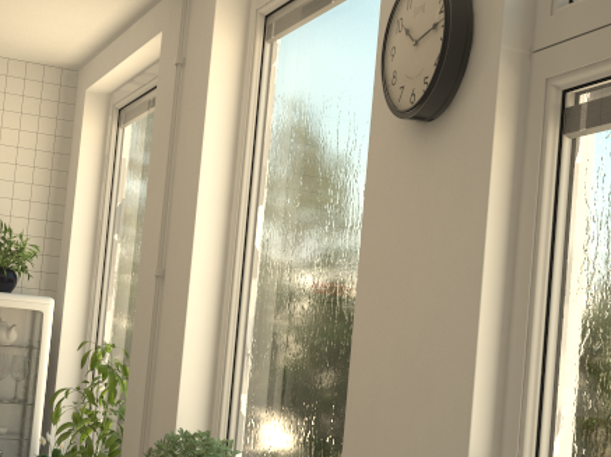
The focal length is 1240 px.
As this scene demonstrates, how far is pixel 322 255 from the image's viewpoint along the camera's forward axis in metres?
4.02

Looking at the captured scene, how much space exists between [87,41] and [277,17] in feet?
6.88

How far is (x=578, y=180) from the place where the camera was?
2.59 m

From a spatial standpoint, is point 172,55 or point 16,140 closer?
point 172,55

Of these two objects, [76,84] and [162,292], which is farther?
[76,84]

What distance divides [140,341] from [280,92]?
135 cm

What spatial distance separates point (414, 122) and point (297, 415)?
4.36 ft

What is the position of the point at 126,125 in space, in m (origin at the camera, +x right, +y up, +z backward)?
(-0.94, 0.55, -6.81)

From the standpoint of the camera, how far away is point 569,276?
2572mm

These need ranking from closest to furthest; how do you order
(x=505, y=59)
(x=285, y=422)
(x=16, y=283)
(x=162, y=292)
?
(x=505, y=59), (x=285, y=422), (x=162, y=292), (x=16, y=283)

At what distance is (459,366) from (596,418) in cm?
40

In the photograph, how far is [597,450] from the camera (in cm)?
240

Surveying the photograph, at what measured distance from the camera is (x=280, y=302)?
432cm

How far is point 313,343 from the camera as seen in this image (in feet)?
13.1

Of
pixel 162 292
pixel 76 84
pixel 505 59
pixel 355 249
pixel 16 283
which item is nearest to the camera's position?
pixel 505 59

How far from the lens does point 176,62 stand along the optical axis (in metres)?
5.17

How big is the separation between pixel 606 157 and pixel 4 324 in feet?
15.2

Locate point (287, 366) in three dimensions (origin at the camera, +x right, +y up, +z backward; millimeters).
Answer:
(-60, -466, -4185)

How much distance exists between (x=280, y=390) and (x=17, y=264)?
2902mm

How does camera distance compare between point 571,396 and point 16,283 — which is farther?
point 16,283

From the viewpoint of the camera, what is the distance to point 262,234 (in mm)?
4583

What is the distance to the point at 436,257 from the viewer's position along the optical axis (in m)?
2.89

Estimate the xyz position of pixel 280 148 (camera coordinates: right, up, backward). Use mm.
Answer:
(-86, 284, -4513)
